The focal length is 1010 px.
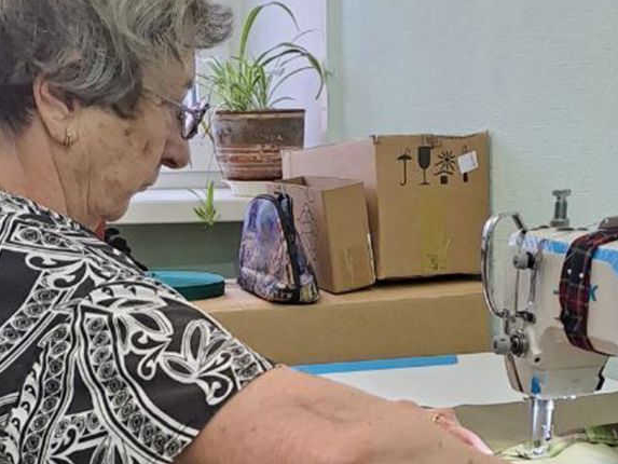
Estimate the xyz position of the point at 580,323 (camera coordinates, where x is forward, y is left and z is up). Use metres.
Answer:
(1.09, -0.29, -0.10)

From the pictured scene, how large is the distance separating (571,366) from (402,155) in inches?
34.7

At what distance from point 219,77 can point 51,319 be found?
1950 millimetres

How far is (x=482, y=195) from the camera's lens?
6.64 feet

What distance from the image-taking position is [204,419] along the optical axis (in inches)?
31.1

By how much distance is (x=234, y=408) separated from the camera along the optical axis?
0.80 m

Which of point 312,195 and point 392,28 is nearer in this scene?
point 312,195

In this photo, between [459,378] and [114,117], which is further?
[459,378]

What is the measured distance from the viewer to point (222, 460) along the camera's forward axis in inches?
31.5

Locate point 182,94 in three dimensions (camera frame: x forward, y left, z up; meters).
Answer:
(1.13, 0.14, 0.15)

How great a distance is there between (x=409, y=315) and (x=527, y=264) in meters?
0.79

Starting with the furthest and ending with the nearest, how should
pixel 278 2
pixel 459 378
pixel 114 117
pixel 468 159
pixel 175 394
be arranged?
pixel 278 2, pixel 468 159, pixel 459 378, pixel 114 117, pixel 175 394

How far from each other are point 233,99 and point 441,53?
0.72 meters

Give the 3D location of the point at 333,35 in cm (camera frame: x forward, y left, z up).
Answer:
(267, -6, 51)

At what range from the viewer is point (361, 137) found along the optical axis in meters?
2.58

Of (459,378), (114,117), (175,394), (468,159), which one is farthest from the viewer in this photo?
(468,159)

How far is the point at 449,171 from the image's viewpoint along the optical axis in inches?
78.8

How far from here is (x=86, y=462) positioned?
80cm

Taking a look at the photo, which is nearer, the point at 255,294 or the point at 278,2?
the point at 255,294

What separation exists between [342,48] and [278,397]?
1945mm

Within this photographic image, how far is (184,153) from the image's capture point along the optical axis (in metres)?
1.24

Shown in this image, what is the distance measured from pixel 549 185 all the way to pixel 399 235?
33 cm

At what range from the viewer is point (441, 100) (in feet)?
7.21
